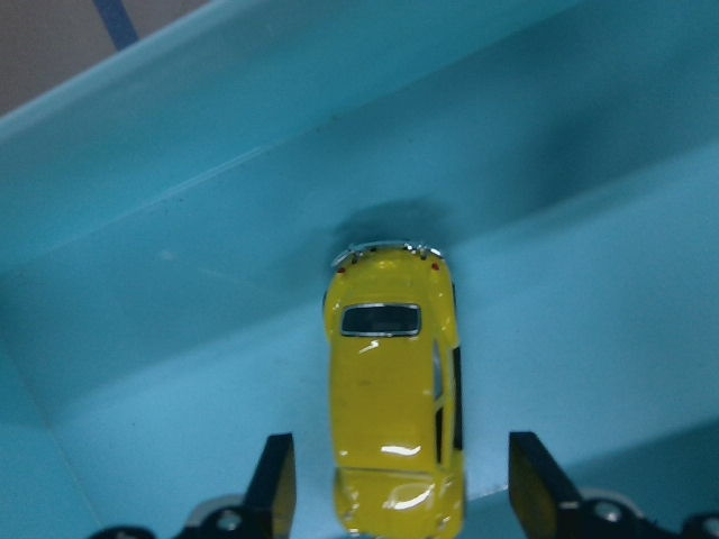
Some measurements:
Depth estimate for the spot at pixel (453, 413), please. 190 mm.
From the camera, how far is the spot at pixel (347, 486)? 188 mm.
What's the distance to the spot at pixel (254, 57) from the camera position? 132 mm.
What's the distance to the spot at pixel (187, 261) from the camera position? 220 mm.
Which is further into the scene, the spot at pixel (224, 76) or the spot at pixel (355, 437)? The spot at pixel (355, 437).
